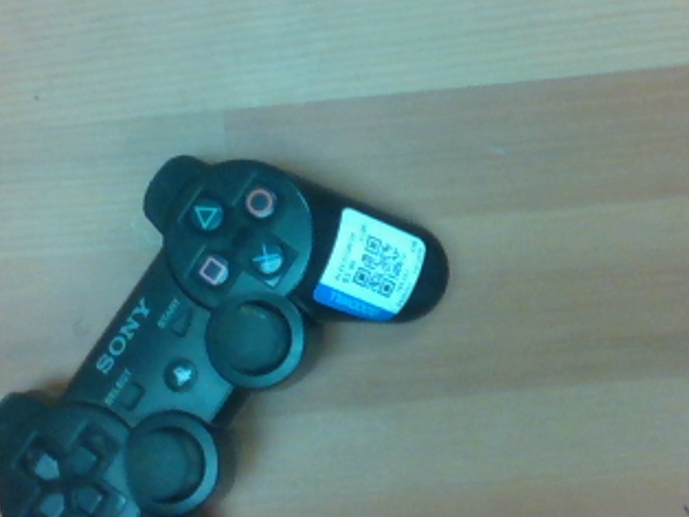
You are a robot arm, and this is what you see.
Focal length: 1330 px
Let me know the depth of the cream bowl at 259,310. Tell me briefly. There isn't a cream bowl in this view.
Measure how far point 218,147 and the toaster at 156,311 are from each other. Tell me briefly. This photo doesn't show any toaster.
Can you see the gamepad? Yes
